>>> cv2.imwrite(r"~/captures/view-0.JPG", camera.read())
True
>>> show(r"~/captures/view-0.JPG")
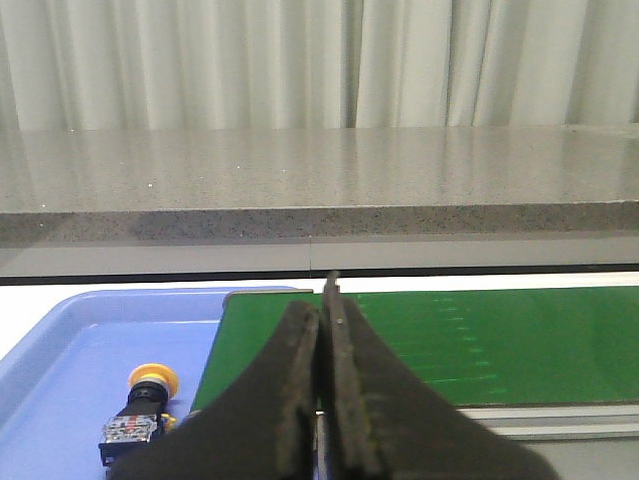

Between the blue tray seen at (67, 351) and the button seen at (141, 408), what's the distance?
164mm.
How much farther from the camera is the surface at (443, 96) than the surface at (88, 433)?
785mm.
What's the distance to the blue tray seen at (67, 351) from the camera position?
483mm.
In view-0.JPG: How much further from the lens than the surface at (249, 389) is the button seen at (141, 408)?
285mm.
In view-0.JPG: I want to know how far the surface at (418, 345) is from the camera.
370mm.
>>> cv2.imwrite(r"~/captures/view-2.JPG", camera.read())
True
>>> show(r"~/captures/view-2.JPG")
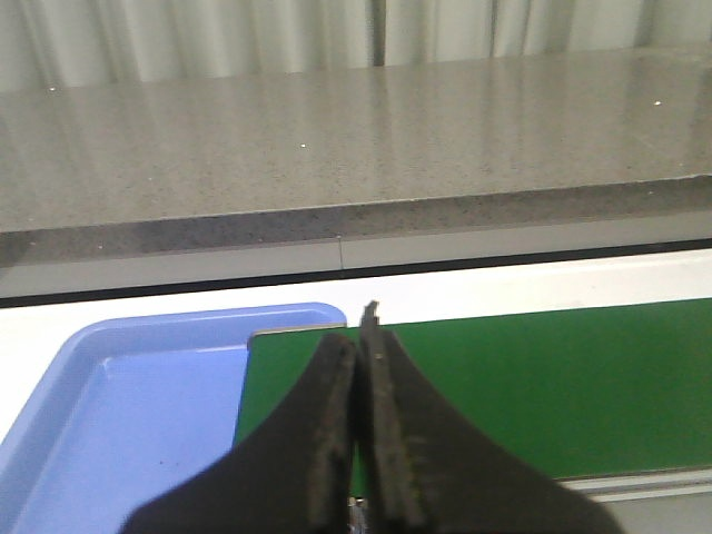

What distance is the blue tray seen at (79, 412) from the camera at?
471mm.
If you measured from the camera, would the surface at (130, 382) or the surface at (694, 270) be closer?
The surface at (130, 382).
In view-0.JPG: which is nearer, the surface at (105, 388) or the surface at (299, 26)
The surface at (105, 388).
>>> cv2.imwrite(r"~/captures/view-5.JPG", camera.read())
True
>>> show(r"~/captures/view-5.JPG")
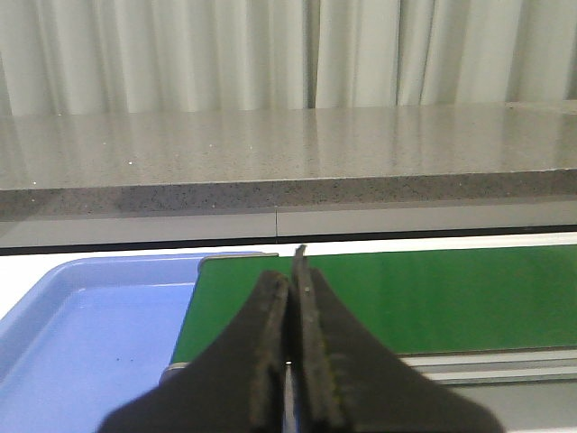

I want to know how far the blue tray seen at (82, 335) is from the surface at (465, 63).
1144mm.
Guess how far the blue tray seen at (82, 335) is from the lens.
441mm.
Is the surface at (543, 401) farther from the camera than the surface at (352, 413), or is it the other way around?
The surface at (543, 401).
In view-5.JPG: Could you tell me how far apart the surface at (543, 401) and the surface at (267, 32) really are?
1048mm.
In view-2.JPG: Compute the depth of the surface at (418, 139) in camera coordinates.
742mm.
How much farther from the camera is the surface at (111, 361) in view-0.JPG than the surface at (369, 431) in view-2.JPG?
378mm.
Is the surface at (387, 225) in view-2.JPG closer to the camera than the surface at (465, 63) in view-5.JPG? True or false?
True.
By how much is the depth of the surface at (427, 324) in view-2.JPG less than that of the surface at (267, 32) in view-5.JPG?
726mm.
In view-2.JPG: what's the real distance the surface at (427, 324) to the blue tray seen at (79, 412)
307mm.
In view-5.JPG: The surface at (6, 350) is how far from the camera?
396mm.
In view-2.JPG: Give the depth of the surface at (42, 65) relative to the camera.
1137mm.
